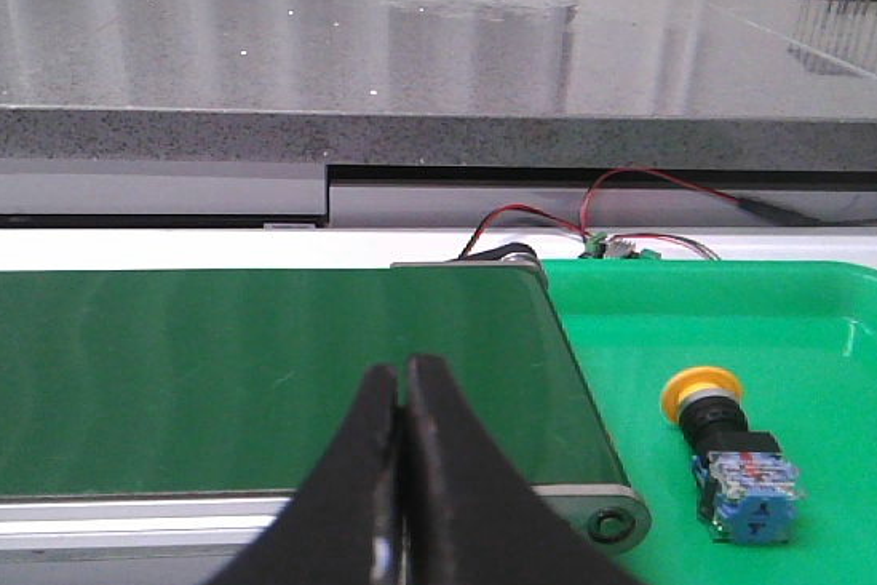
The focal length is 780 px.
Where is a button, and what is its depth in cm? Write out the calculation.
Position in the image: (729, 448)
Edge pixels: (705, 366), (764, 543)
Apparent size = √((764 - 705)² + (543 - 366)²) = 187 px
True size ≈ 8.0 cm
Depth = focal length · true size / apparent size = 780 · 8.0 / 187 = 33.4 cm
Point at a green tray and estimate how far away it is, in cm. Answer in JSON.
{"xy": [850, 320], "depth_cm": 47.8}
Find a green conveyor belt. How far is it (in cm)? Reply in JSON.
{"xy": [211, 370], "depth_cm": 31.9}
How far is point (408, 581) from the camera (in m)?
0.092
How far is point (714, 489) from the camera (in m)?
0.327
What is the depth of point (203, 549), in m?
0.262
